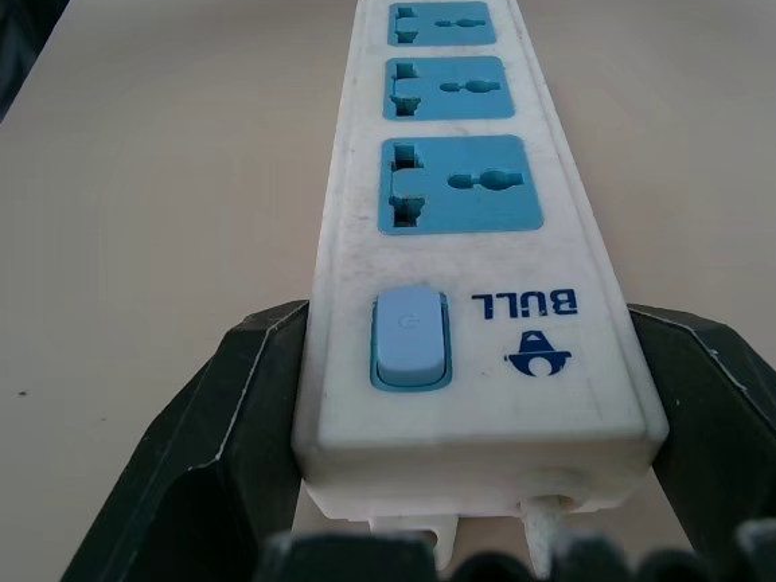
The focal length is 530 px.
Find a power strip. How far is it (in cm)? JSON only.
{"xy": [476, 381], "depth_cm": 7.8}
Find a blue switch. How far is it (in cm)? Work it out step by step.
Pixel: (410, 354)
Edge pixels: (373, 338), (447, 338)
Span in the image = 447 − 373 = 74 px
Real span ≈ 1.1 cm
Depth = focal length × real span ÷ span in the image = 530 × 1.1 ÷ 74 = 7.9 cm
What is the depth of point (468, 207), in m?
0.105
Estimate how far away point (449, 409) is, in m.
0.075
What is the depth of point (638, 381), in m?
0.078
